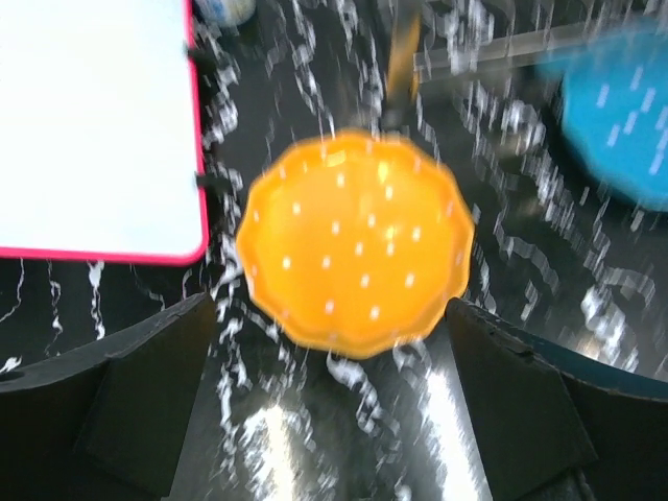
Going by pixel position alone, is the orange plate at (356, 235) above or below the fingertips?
Above
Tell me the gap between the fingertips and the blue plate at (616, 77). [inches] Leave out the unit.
16.4
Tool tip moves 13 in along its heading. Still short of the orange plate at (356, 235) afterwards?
No
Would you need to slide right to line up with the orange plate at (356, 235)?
Yes
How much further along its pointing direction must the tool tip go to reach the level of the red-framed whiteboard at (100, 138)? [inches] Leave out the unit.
7.5
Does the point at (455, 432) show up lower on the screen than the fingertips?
Yes
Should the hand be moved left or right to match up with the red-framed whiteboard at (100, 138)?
left
